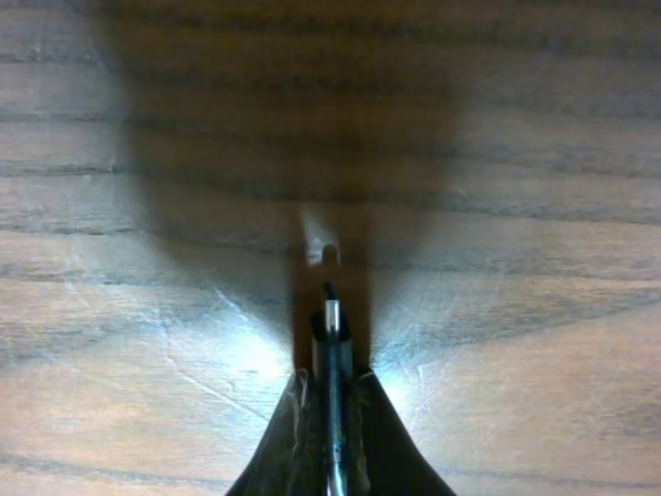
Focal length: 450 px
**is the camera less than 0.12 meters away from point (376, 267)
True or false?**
true

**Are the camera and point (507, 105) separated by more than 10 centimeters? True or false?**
false

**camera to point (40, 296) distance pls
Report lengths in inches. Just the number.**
3.2

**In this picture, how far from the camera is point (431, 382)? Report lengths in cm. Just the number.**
10.0

